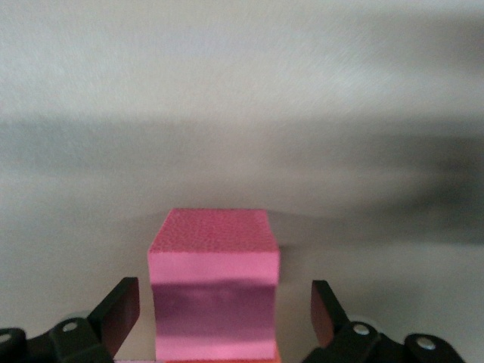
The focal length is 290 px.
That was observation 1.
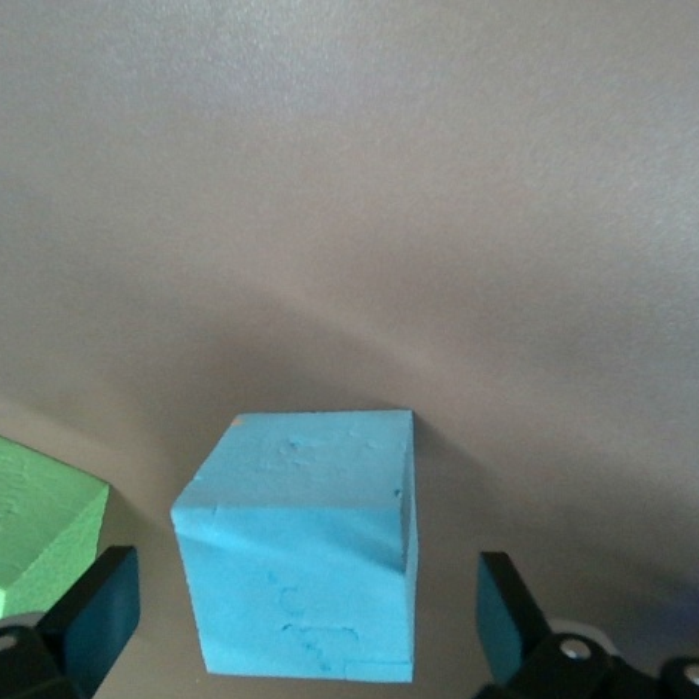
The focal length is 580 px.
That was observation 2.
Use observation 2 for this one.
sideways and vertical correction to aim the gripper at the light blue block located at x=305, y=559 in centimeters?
Left: 0.0 cm / up: 1.2 cm.
